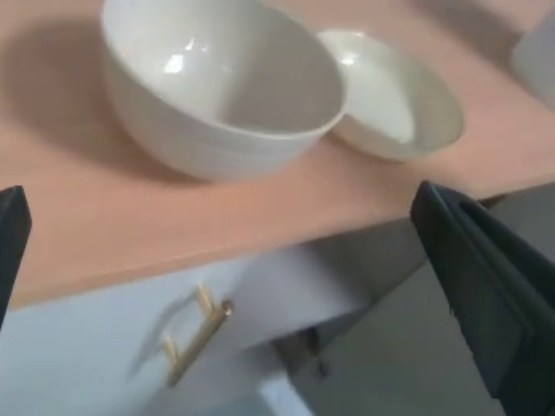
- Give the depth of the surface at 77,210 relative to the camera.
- 21.4 centimetres.
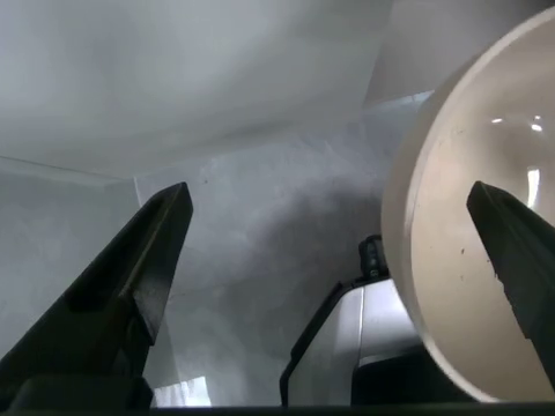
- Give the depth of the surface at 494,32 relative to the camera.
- 49.8 centimetres.
